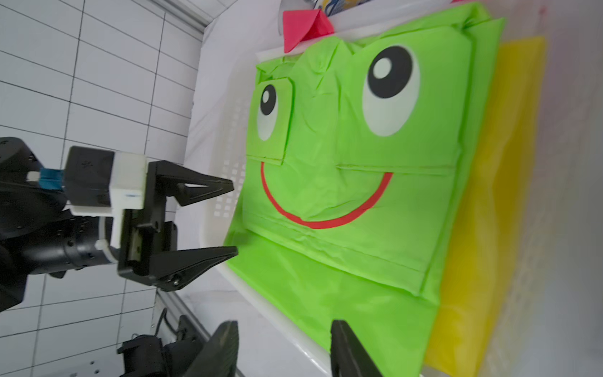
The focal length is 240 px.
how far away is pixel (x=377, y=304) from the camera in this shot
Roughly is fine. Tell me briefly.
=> Looking through the camera, pixel (x=377, y=304) is about 17cm away.
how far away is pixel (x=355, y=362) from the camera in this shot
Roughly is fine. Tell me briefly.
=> Looking through the camera, pixel (x=355, y=362) is about 7cm away.
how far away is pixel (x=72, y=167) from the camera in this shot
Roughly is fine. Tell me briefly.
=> Looking through the camera, pixel (x=72, y=167) is about 16cm away.
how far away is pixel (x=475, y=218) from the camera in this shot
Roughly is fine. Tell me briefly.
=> Looking through the camera, pixel (x=475, y=218) is about 14cm away.
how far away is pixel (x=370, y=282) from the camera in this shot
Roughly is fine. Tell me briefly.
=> Looking through the camera, pixel (x=370, y=282) is about 17cm away.
